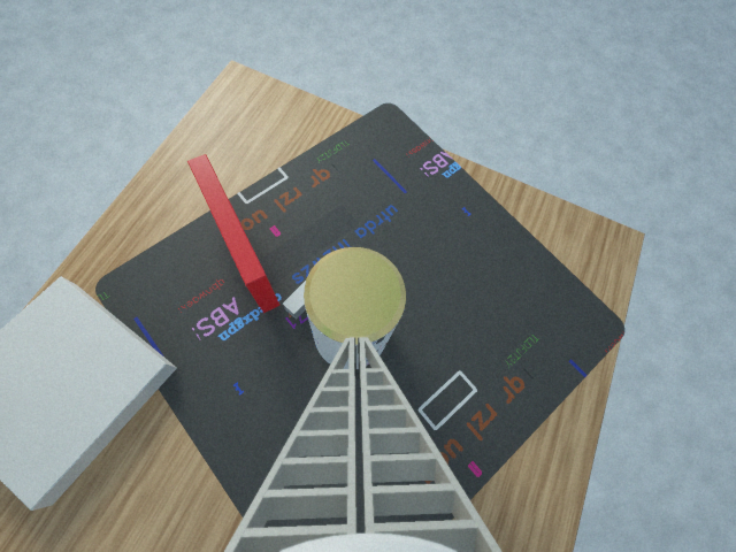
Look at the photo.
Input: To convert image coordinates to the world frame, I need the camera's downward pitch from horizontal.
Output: roughly 69°
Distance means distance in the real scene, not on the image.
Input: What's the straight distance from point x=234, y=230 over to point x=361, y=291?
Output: roughly 12cm
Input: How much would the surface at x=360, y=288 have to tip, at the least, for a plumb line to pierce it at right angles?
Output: roughly 0°
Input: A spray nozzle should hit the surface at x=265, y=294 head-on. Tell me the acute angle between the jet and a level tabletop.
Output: roughly 0°
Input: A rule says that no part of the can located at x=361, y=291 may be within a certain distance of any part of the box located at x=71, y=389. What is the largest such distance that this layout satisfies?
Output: roughly 12cm
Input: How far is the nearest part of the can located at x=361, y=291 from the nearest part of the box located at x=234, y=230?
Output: roughly 4cm
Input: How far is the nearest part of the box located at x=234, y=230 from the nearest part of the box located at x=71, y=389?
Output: roughly 9cm
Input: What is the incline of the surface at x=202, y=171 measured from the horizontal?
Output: roughly 0°
